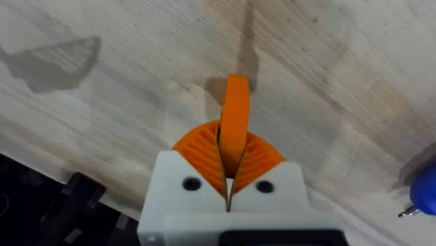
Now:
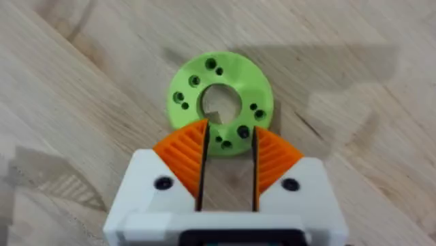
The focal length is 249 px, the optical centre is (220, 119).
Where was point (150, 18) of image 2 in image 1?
out of view
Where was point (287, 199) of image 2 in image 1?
on the gripper
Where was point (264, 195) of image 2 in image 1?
on the gripper
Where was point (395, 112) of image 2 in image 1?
out of view
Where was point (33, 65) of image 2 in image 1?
out of view
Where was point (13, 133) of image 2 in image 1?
out of view
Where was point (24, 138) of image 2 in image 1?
out of view
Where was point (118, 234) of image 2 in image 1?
on the gripper
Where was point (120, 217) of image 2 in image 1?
on the gripper
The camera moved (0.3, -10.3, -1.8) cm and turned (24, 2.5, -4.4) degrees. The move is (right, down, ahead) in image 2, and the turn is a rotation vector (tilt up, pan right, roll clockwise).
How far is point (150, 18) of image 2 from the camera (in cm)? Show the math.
In image 1: out of view, so can't triangulate
Depth ≈ 22.4 cm
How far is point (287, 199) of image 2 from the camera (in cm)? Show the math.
In image 1: it moves with the camera, so can't triangulate
Depth ≈ 12.0 cm
